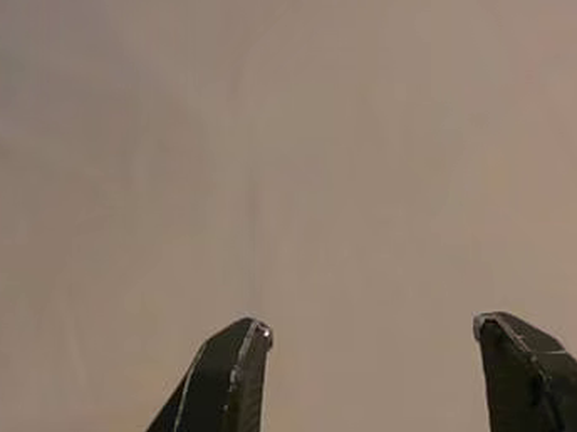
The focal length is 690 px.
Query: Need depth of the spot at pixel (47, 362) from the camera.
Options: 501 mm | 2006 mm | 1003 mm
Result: 501 mm
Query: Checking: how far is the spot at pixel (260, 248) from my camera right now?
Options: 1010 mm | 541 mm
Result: 541 mm
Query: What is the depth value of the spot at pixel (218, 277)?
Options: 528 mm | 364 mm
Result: 528 mm
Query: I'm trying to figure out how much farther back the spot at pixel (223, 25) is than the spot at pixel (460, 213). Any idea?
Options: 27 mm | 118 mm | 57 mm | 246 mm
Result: 246 mm
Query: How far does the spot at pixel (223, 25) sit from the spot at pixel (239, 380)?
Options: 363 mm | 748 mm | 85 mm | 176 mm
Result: 748 mm
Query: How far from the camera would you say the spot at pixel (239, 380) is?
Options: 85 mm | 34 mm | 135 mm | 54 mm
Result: 85 mm
